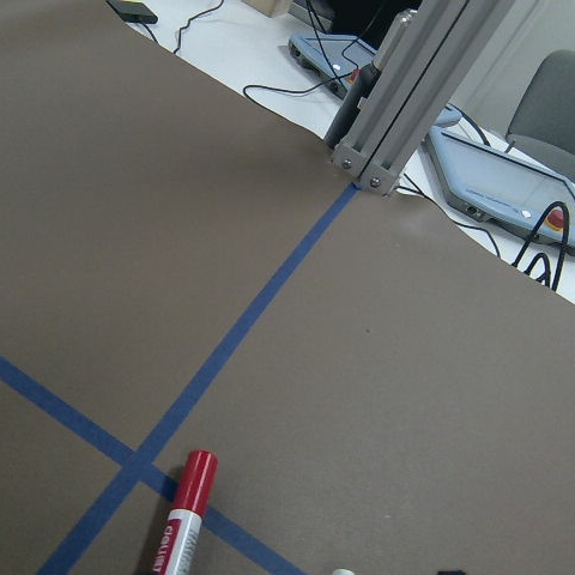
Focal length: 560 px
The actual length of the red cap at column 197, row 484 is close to 1.2 inches.
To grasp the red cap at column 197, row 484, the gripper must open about 0.6 inches.
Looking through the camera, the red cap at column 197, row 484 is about 10.4 inches away.
